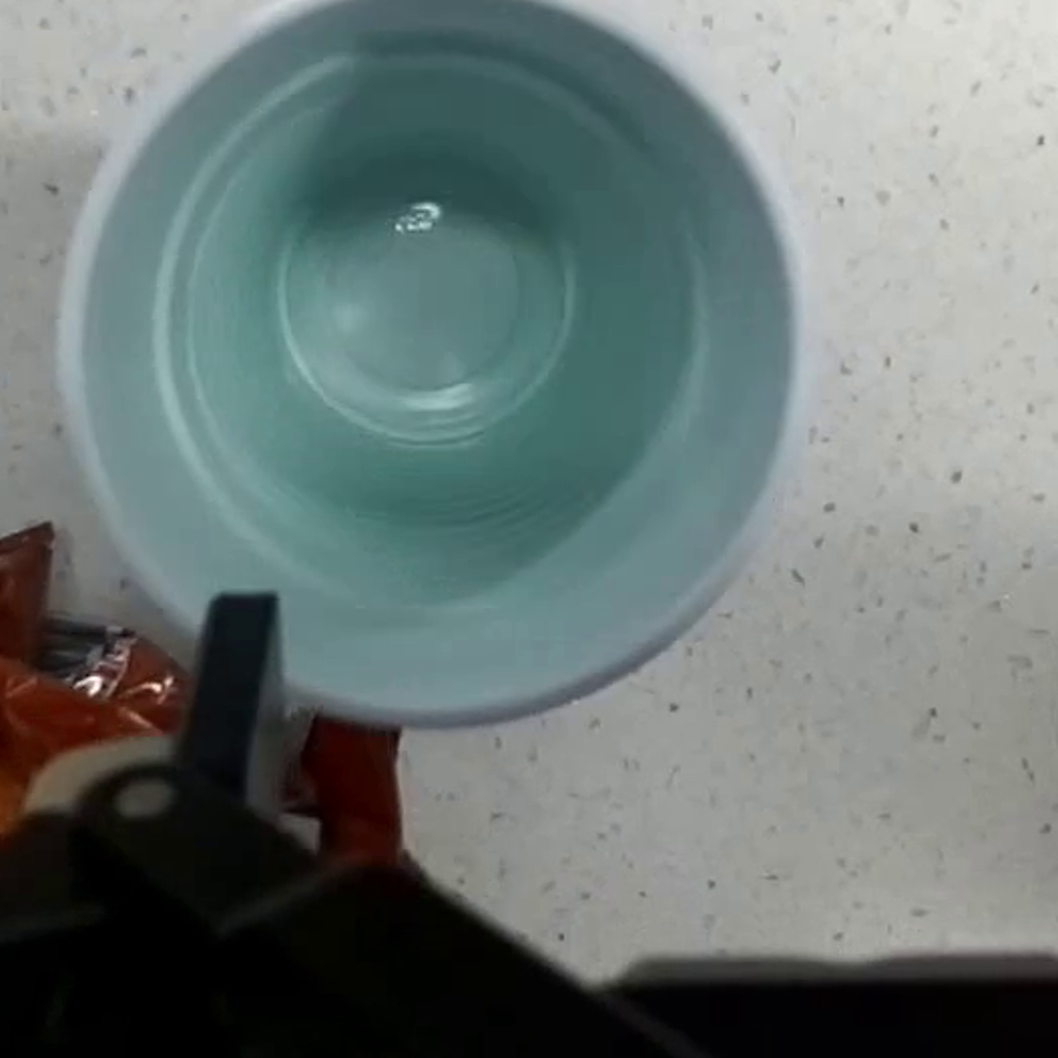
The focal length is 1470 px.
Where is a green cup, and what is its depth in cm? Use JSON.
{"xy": [428, 328], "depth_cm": 29.9}
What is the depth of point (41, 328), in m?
0.308
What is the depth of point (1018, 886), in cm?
32.5
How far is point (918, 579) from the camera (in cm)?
31.4
